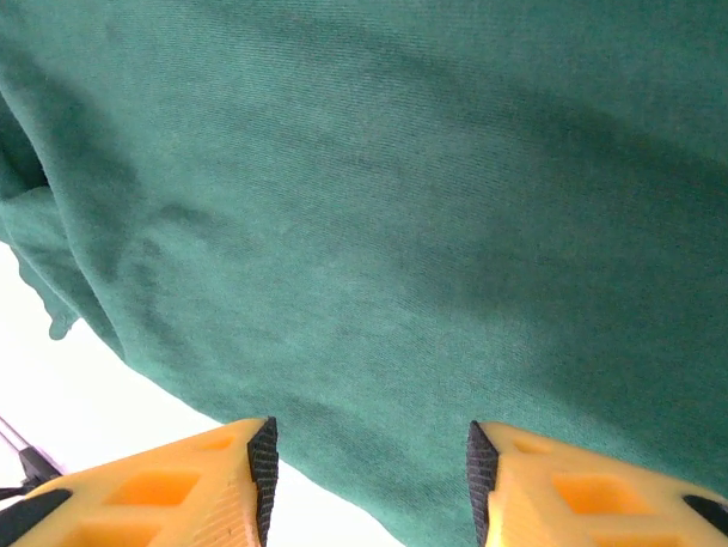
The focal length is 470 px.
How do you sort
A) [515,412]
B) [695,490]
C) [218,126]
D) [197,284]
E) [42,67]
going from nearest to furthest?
[695,490] → [515,412] → [218,126] → [197,284] → [42,67]

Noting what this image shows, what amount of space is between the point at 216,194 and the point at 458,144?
0.091 m

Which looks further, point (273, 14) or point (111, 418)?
point (111, 418)

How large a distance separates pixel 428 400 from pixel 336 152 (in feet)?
0.230

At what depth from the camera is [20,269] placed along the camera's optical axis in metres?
0.292

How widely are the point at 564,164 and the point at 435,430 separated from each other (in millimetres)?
77

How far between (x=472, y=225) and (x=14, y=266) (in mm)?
355

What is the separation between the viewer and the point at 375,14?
104mm

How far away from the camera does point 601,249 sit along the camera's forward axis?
0.088 meters

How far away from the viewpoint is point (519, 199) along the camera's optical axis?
0.095m

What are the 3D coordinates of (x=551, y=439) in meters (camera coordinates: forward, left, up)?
(0.079, -0.032, -0.028)

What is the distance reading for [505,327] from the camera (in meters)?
0.106

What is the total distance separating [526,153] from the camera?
0.092 m

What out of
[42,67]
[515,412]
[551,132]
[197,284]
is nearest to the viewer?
[551,132]

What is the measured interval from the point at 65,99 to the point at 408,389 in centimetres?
19.0

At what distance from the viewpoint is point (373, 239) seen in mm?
123

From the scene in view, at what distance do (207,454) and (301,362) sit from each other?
0.081 metres

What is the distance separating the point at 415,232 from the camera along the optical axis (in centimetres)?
11.4

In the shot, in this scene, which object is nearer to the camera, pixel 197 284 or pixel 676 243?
pixel 676 243

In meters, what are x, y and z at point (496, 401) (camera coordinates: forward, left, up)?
(0.113, -0.032, -0.031)

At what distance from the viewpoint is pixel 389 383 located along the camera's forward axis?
0.439 feet

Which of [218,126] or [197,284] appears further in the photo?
[197,284]

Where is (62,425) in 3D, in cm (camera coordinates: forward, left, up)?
(37.2, 24.0, -12.1)
